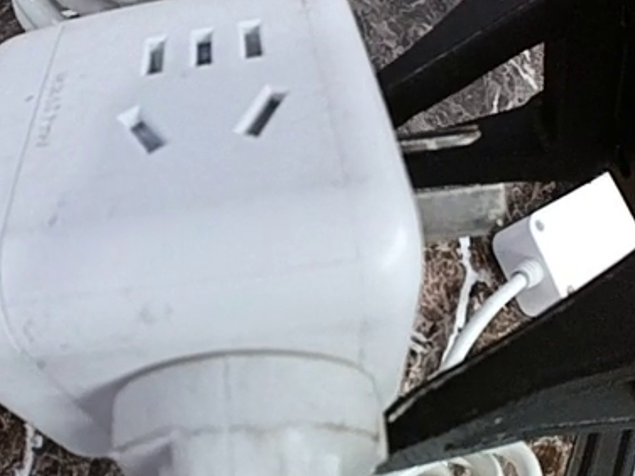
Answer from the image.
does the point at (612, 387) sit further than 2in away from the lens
Yes

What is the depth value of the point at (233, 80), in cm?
6.7cm

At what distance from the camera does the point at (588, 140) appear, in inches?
5.0in

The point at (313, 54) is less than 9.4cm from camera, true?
Yes

